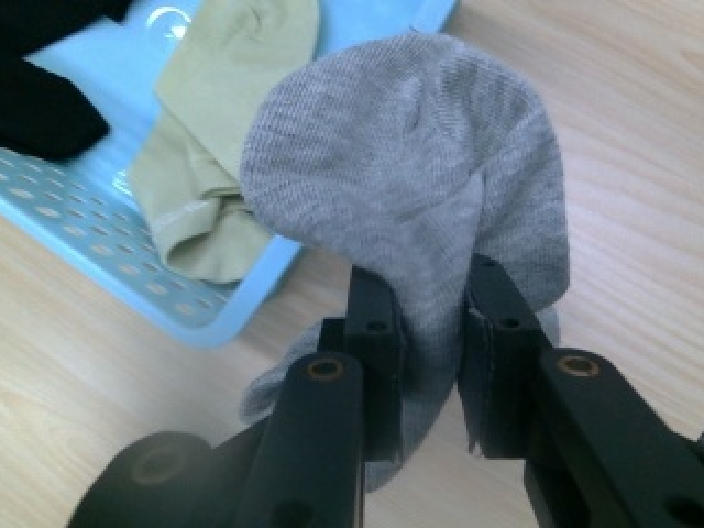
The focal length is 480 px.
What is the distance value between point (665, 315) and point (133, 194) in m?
0.284

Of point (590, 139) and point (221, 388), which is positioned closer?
point (590, 139)

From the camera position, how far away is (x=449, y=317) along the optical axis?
0.091 meters

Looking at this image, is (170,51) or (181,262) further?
(170,51)

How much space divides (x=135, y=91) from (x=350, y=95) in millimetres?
230

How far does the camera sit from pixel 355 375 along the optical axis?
69 mm

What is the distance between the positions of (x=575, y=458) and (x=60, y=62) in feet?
1.100

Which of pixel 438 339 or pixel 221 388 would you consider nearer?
pixel 438 339

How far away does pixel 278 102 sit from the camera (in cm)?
9.6

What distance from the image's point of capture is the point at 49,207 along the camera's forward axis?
218 mm

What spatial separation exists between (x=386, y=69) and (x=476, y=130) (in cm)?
2.3

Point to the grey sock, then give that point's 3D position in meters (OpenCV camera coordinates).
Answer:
[410, 188], at (0.012, -0.016, 0.098)

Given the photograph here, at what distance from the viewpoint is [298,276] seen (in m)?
0.266

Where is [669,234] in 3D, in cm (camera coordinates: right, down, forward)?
(16.2, -1.5, 23.3)

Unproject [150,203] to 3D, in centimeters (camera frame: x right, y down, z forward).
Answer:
(-10.2, -3.1, 25.0)

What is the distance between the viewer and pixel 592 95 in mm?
238

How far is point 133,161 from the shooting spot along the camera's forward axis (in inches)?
10.85

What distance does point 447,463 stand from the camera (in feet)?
0.832
